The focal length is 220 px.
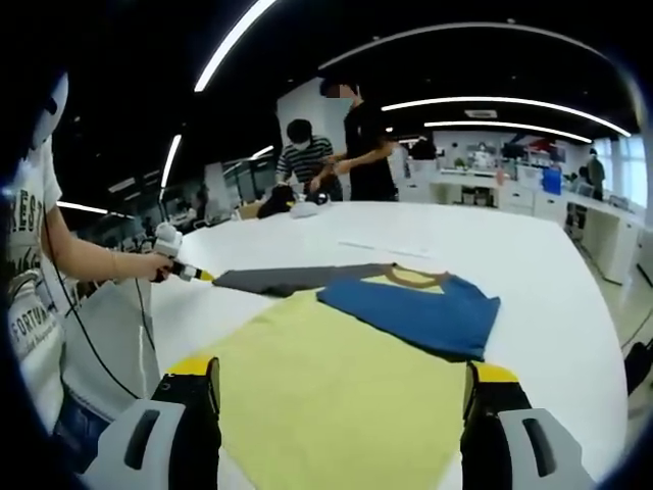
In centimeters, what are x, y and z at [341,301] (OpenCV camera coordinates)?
(0.6, 6.5, 34.0)

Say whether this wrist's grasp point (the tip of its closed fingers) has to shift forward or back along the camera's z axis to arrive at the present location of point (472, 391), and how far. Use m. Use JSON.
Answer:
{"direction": "back", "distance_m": 0.058}

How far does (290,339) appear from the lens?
28.7 cm

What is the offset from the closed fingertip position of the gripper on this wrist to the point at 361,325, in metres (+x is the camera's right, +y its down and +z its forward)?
(0.022, 0.033, 0.160)

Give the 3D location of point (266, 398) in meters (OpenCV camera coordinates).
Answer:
(-0.081, 0.158, 0.203)

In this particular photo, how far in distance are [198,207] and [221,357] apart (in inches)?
204.18

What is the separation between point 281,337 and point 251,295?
17.7cm

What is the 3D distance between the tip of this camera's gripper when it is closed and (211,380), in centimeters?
8.6

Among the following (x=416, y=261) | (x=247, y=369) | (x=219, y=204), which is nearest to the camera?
(x=247, y=369)

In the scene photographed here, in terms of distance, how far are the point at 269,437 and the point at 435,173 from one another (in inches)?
98.46

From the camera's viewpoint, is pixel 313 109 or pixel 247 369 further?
pixel 313 109

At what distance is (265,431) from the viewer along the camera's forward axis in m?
0.16

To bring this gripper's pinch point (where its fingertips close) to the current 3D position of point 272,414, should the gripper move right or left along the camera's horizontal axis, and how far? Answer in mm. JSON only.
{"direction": "left", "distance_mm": 80}

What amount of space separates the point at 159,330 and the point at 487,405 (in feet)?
1.83

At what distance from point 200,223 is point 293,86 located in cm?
341.5

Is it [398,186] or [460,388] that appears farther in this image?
[398,186]

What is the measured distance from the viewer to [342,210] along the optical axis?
42.67 inches

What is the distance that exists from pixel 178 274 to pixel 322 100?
3211 millimetres

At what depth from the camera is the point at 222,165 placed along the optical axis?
430.9 centimetres

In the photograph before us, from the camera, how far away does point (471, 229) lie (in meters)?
0.59

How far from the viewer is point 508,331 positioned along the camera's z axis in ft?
0.69

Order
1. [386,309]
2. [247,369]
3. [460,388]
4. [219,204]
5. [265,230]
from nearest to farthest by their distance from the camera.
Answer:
[460,388] → [247,369] → [386,309] → [265,230] → [219,204]

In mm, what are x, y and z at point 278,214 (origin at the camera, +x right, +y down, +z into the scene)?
(-383, -298, 1341)

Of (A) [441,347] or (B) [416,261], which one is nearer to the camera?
(A) [441,347]

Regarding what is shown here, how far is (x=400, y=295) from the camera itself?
1.072 feet

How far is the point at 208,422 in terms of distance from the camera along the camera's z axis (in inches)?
2.27

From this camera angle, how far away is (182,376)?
0.07 metres
